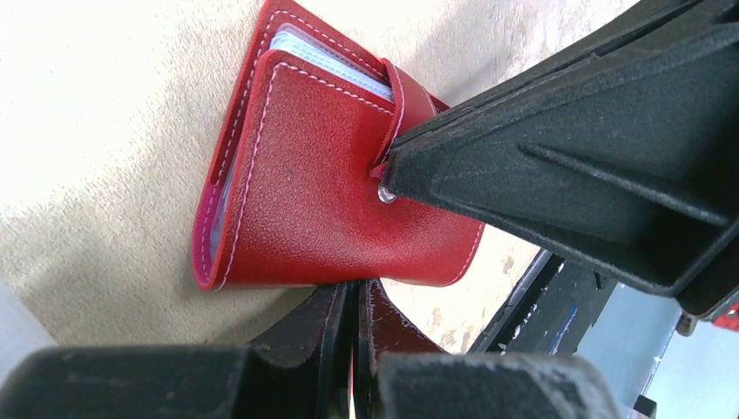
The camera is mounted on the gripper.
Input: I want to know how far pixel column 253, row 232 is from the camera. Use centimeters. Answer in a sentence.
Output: In this image, the depth of pixel column 253, row 232 is roughly 9.7 centimeters.
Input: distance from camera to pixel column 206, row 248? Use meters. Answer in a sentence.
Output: The range from the camera to pixel column 206, row 248 is 0.108 meters.
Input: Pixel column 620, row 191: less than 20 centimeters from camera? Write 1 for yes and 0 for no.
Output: 1
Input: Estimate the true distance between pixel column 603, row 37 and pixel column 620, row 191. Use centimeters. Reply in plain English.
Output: Straight-line distance, pixel column 603, row 37 to pixel column 620, row 191: 4.1 centimeters.
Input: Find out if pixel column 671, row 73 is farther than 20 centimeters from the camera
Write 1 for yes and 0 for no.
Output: 0
